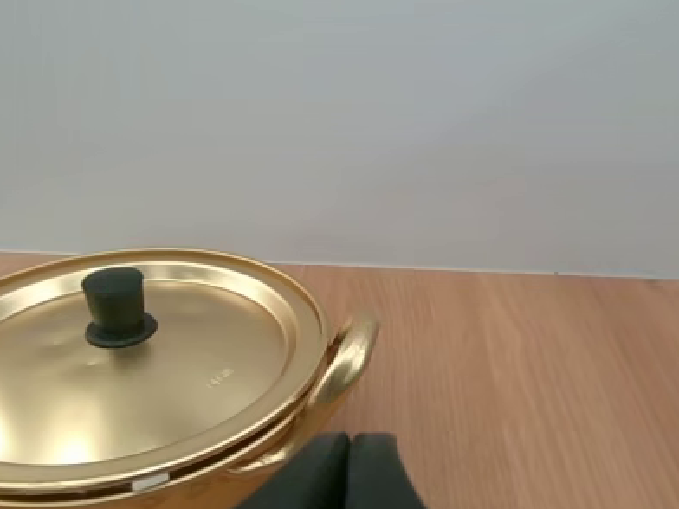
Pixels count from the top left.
The spot at pixel (387, 298): less than 90 cm from camera? Format: JSON
Answer:
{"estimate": true}
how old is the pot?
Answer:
i can't tell its age from a photo.
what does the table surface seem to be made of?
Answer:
it looks like wood, or something with a wood-grain finish.
What's the depth to the small black knob at (116, 305)? Answer in cm. Format: JSON
Answer:
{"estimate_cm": 27.1}
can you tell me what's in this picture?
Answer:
a shiny gold-coloured pot with a lid and a black knob sits on a wood-look surface in front of a plain pale wall, with dark gripper tips at the bottom edge.
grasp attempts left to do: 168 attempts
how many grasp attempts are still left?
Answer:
168 attempts
